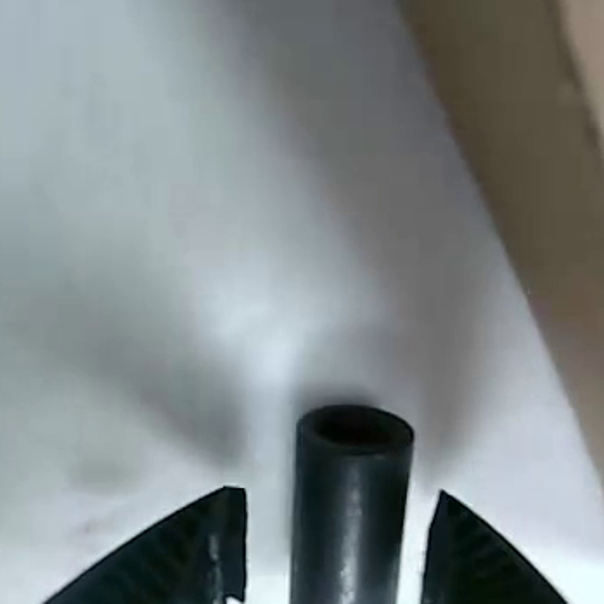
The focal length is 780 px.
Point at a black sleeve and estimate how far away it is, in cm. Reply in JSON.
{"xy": [352, 511], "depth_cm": 10.9}
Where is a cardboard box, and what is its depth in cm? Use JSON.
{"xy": [556, 284], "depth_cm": 9.4}
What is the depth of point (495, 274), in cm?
11.3
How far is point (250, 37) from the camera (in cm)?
10.1
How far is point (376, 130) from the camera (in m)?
0.10
